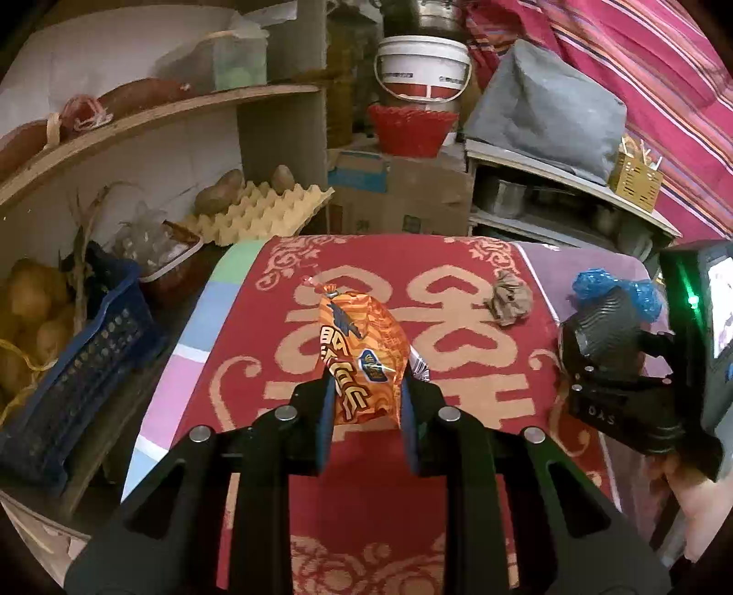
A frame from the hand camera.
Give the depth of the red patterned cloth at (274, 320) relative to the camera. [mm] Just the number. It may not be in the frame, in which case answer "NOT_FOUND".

260

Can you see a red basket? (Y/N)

Y.

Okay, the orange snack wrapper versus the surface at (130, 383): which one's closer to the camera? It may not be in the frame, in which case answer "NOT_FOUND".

orange snack wrapper

